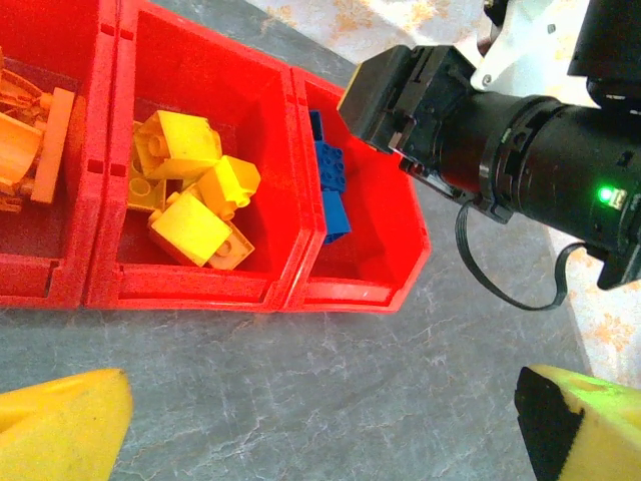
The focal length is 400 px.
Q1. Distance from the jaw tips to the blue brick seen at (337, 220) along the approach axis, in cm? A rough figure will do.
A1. Roughly 24 cm.

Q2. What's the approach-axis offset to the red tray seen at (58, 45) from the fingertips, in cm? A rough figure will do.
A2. Something like 20 cm.

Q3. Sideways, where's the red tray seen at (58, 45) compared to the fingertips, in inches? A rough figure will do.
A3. Best guess: 7 in left.

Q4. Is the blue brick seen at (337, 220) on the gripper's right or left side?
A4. Right for the blue brick seen at (337, 220).

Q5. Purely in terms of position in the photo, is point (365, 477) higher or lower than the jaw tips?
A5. In the photo, point (365, 477) appears lower than the jaw tips.

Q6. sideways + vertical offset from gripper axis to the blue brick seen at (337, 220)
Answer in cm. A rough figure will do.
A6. Move 1 cm right and 6 cm down.

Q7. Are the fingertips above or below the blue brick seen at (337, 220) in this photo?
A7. The fingertips appear below the blue brick seen at (337, 220) in the photo.

